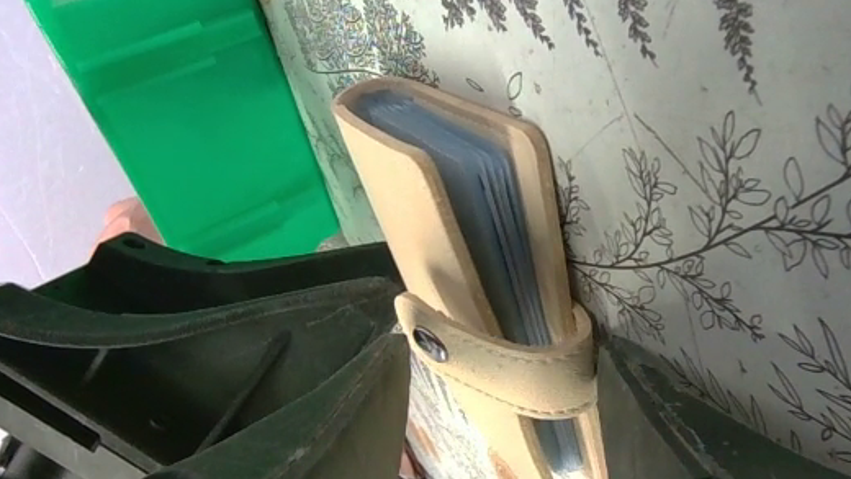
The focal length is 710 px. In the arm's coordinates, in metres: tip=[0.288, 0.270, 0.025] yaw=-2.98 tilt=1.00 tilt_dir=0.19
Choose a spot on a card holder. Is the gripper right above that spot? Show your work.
Card holder: pixel (517, 383)
Spot straight below the gripper: (503, 351)
Error right in the image ≈ 0.006 m
Error up in the image ≈ -0.004 m
Image right, in the arm's axes = (cos(yaw), sin(yaw)) = (cos(-2.98), sin(-2.98)) = (-0.987, -0.161)
Image up, in the arm's axes = (-sin(yaw), cos(yaw)) = (0.161, -0.987)
Move = error right * image right + error up * image up = 0.006 * (-0.987, -0.161) + (-0.004) * (0.161, -0.987) = (-0.007, 0.003) m
Goal = tip + move = (0.288, 0.270) + (-0.007, 0.003) = (0.281, 0.273) m
Distance to move = sqrt((-0.007)^2 + 0.003^2) = 0.008 m
Lined up (within 0.02 m)? 0.008 < 0.02, so yes
